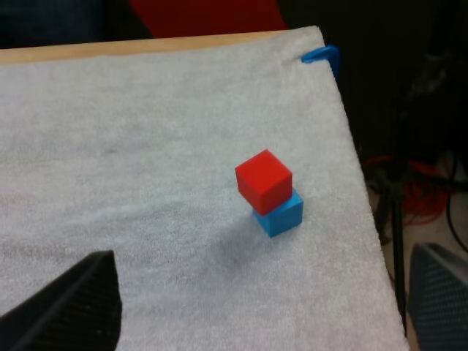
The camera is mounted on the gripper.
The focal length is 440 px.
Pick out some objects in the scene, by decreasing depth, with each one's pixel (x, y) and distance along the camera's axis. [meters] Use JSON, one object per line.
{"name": "blue plastic clip", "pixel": [330, 53], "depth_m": 0.603}
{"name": "white cloth", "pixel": [136, 157], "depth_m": 0.517}
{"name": "blue cube", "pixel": [288, 215], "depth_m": 0.421}
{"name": "red cube", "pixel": [262, 180], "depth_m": 0.389}

